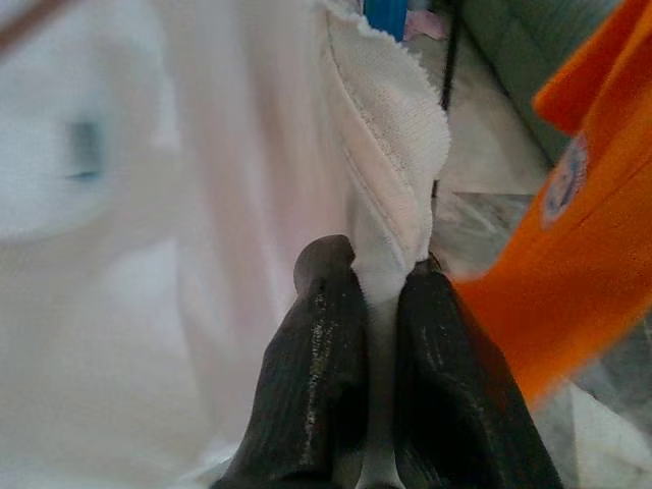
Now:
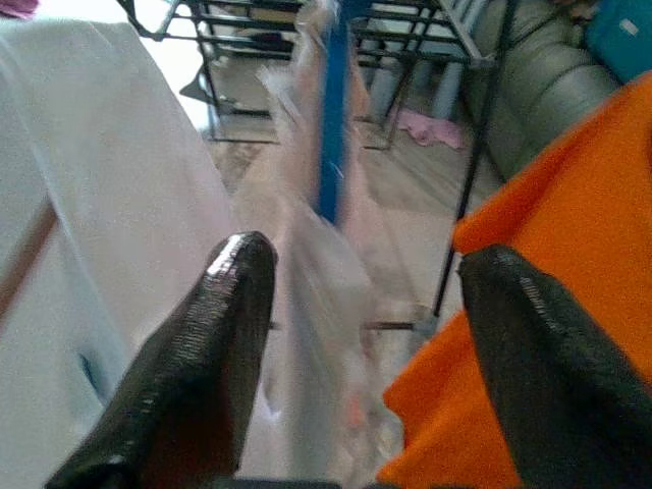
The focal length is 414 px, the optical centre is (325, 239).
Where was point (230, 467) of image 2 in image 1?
on the gripper
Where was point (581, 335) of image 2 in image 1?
on the gripper
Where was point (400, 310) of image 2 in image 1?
hidden
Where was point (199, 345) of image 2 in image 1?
on the gripper
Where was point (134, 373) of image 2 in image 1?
on the gripper
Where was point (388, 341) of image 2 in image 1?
hidden
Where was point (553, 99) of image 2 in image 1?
out of view
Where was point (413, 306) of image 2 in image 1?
hidden
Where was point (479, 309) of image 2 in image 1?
on the gripper
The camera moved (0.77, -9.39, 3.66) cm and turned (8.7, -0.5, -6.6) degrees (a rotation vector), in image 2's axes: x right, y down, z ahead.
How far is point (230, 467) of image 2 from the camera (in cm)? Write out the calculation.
Same point in image 1: it moves with the camera, so can't triangulate
Estimated depth ≈ 6.9 cm
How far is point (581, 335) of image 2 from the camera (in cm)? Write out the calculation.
Same point in image 1: it moves with the camera, so can't triangulate
Estimated depth ≈ 6.4 cm
